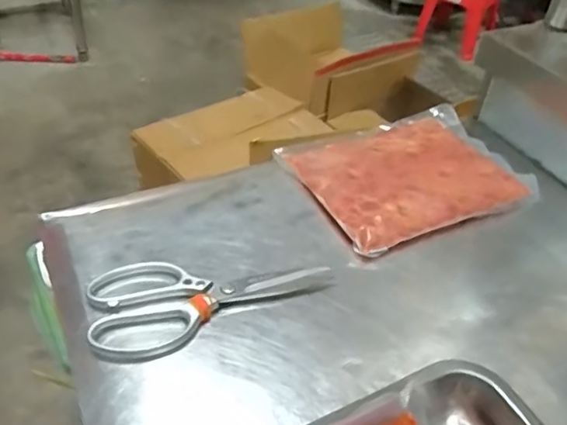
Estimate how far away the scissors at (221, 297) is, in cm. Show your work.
Edge pixels: (88, 285), (331, 285)
Actual size across the view ~ 23.1 cm
Apparent size = 331 - 88 = 243 px
Focal length ~ 540 px
Distance from the camera = focal length * actual size / apparent size = 540 * 23.1 / 243 = 51.3 cm
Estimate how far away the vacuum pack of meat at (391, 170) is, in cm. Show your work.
Edge pixels: (276, 152), (536, 192)
Actual size across the view ~ 31.9 cm
Apparent size = sqrt((536 - 276)**2 + (192 - 152)**2) = 263 px
Distance from the camera = focal length * actual size / apparent size = 540 * 31.9 / 263 = 65.5 cm
